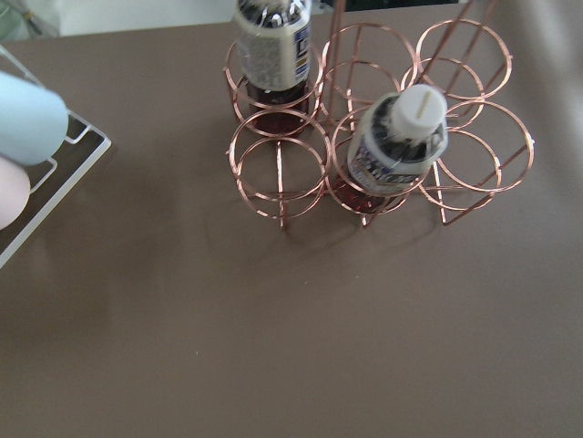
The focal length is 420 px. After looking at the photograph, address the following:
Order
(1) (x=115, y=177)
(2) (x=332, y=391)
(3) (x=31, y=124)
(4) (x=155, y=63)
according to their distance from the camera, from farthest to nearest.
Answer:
(4) (x=155, y=63)
(1) (x=115, y=177)
(2) (x=332, y=391)
(3) (x=31, y=124)

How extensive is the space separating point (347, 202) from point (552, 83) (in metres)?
0.305

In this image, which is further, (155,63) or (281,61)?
(155,63)

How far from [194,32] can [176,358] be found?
0.366m

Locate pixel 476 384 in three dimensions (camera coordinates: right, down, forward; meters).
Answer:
(0.183, 0.161, 0.419)

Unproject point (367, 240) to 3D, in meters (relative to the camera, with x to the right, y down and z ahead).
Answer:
(0.080, 0.020, 0.450)

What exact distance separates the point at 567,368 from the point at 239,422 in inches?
13.10

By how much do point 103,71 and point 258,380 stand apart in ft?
1.245

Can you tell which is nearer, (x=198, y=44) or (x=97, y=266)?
(x=97, y=266)

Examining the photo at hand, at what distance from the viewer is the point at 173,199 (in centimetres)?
45.2

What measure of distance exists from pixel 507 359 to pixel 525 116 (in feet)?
0.904

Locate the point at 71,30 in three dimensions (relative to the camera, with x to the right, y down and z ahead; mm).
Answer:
(-314, -272, 601)

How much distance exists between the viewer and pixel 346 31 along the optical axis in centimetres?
51.1

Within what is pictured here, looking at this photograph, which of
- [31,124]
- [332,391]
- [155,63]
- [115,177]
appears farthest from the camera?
[155,63]

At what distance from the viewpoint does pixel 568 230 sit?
1.517ft

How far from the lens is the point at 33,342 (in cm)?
41.1

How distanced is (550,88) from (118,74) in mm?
507

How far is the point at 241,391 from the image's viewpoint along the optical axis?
0.408 metres

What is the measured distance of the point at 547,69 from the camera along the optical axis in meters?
0.511

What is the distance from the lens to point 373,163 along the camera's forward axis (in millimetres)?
329

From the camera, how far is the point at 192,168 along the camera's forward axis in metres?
0.461

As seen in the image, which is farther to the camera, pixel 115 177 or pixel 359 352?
pixel 115 177

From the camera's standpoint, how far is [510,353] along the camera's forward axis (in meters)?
0.427
